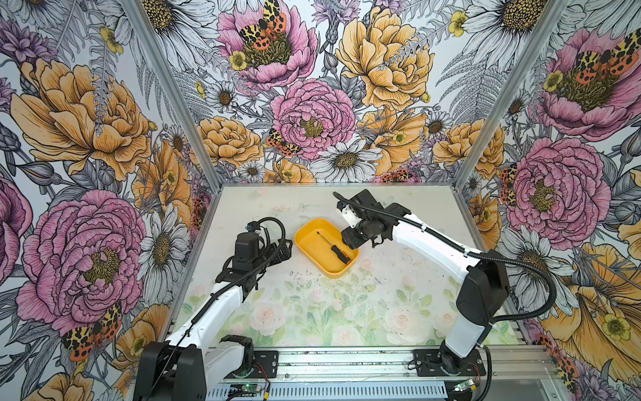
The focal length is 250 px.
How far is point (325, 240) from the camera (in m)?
1.038
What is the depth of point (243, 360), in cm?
65.1
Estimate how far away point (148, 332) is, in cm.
79.9
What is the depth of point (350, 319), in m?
0.843
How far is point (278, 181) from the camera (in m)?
1.278
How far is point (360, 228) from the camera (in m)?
0.728
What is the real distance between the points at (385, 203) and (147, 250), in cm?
92.7
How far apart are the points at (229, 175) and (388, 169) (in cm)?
77.6
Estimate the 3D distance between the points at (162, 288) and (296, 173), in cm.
70.9
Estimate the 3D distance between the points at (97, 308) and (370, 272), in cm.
79.5
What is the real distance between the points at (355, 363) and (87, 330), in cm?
69.4
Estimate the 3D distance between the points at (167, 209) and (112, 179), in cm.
24.4
